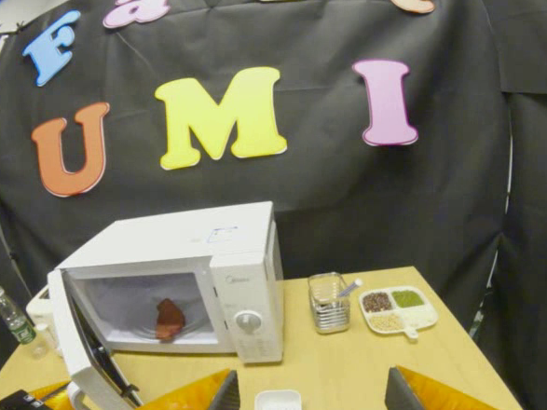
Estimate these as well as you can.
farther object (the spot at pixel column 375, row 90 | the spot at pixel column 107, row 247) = spot at pixel column 375, row 90
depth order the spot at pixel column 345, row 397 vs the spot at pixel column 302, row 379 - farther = spot at pixel column 302, row 379
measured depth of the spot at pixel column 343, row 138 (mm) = 821
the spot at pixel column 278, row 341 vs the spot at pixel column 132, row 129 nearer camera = spot at pixel column 278, row 341
